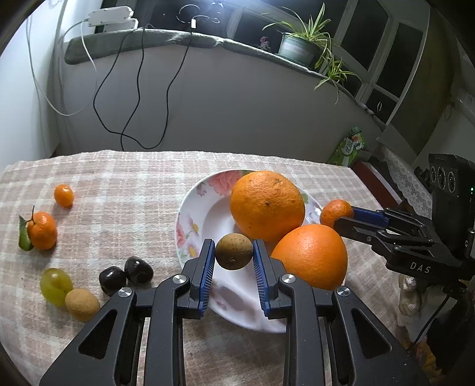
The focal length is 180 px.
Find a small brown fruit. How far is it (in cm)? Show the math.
Position in the image: (233, 252)
Endpoints: (234, 233), (234, 270)
Span in pixels = 270 − 233 = 37 px
True span ≈ 2.5 cm
Distance = focal length × true span / span in pixels = 180 × 2.5 / 37 = 12.2 cm
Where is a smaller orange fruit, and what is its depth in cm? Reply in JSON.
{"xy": [335, 209], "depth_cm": 16.1}
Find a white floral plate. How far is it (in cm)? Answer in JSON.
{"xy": [203, 216], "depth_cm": 17.0}
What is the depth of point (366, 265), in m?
0.209
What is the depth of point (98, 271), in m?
0.118
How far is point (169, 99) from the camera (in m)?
0.427
